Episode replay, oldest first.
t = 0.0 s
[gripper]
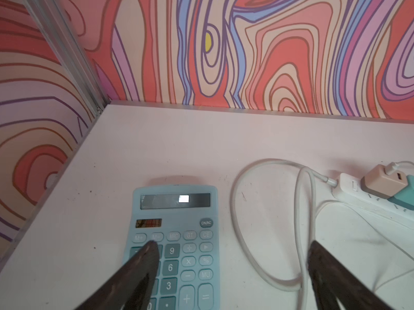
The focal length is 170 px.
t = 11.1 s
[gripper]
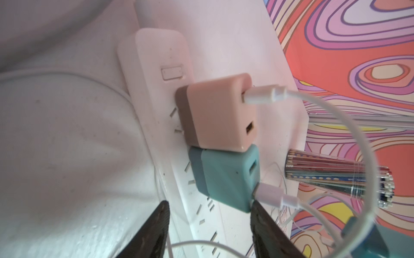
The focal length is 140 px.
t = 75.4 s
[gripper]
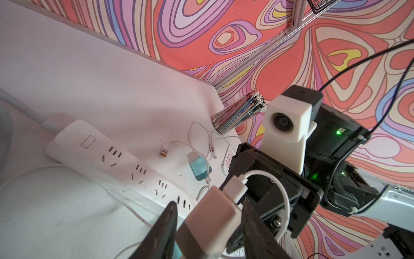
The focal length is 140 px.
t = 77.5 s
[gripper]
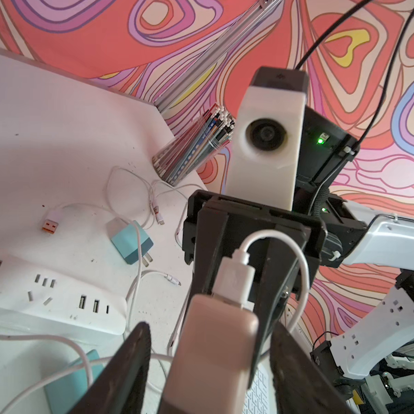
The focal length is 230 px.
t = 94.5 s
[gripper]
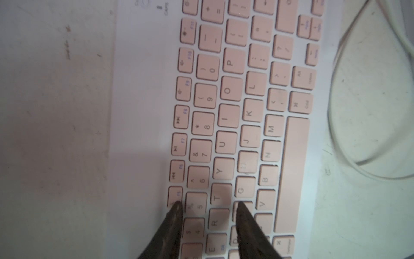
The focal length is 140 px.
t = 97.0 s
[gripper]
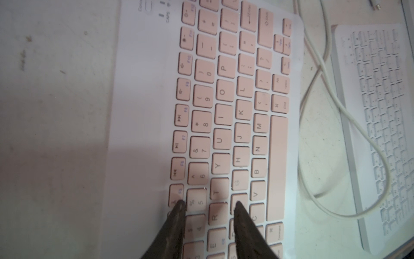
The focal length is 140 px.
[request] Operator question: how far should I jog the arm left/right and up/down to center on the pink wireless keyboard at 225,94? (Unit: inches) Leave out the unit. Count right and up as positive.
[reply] 0.5, 2.4
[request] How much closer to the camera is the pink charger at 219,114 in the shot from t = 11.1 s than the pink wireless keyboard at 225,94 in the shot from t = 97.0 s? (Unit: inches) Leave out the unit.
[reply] 0.8
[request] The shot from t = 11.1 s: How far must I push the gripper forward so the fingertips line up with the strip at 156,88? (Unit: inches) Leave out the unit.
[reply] 1.2
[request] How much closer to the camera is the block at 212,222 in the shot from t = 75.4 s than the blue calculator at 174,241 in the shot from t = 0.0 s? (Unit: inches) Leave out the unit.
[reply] 4.9
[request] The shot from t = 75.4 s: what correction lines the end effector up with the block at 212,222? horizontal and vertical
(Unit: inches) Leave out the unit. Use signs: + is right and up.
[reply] 0.1, -0.5
